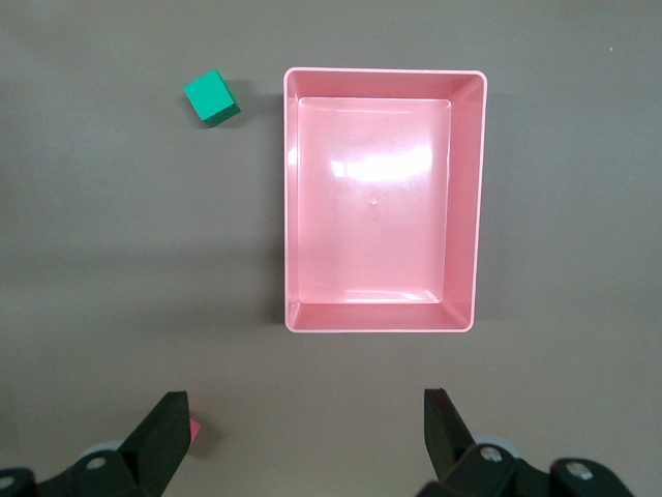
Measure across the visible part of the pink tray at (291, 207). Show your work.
Real size ≈ 31.9 cm
Opposite edges: (385, 69), (385, 331)
Size in the image = 331 − 69 = 262 px
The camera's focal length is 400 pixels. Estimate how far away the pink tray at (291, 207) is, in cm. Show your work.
Distance = focal length × real size ÷ size in the image = 400 × 31.9 ÷ 262 = 48.7 cm
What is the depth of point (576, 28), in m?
0.552
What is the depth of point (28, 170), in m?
0.563
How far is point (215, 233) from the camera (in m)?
0.583
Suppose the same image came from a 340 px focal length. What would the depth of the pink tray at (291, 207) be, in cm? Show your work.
Distance = focal length × real size ÷ size in the image = 340 × 31.9 ÷ 262 = 41.4 cm
